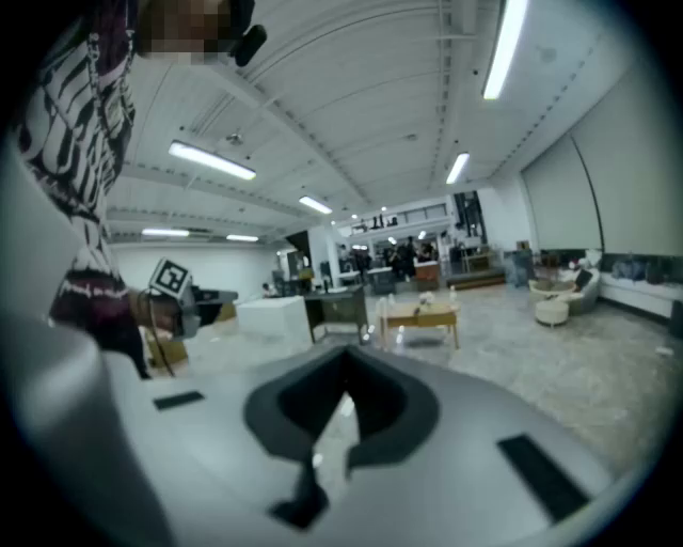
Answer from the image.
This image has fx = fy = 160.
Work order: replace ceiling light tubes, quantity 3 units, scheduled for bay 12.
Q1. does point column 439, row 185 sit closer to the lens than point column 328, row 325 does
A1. no

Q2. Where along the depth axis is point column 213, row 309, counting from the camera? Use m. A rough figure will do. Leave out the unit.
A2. 0.3

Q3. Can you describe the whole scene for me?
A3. This is a fisheye view of a large indoor space with a white ceiling, long bright lights and a shiny grey floor. A person in a patterned top stands on the left holding a device, and tables and seating are spread around the room. Dark gripper jaws and pale grey surfaces fill the foreground.

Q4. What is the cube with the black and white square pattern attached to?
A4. The device in the person's hand

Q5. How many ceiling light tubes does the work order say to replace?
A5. The work order says to replace 3 units.

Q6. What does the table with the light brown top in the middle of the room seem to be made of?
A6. Wood

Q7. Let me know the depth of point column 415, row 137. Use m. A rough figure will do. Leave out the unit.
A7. 2.0

